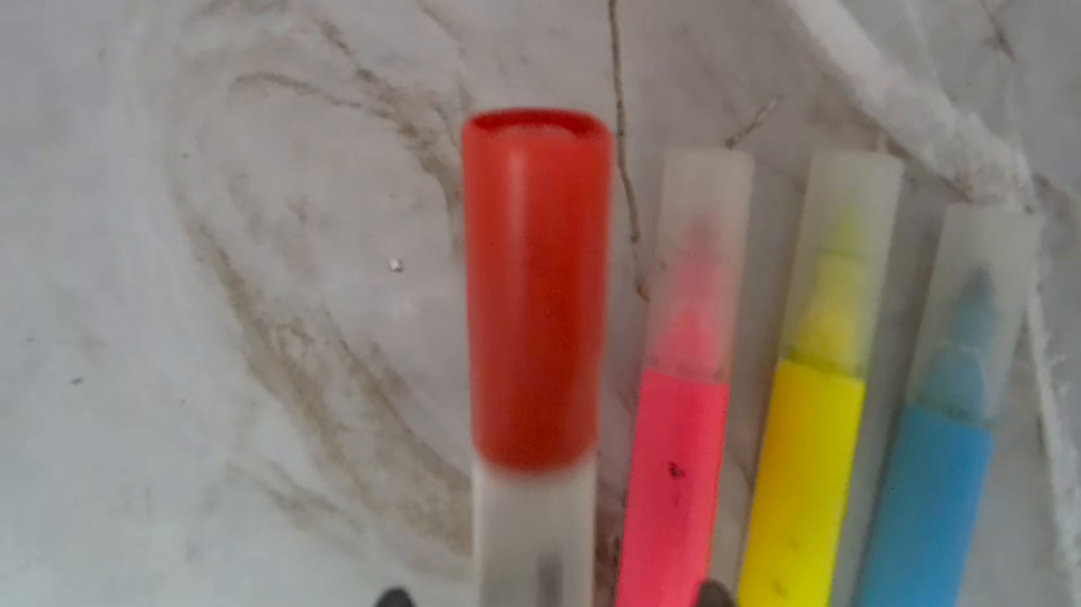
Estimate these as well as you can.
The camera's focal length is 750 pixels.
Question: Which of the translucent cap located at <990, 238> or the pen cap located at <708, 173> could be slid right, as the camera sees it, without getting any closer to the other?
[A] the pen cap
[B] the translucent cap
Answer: B

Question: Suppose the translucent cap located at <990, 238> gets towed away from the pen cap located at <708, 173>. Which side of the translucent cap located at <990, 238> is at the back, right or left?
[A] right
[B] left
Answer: B

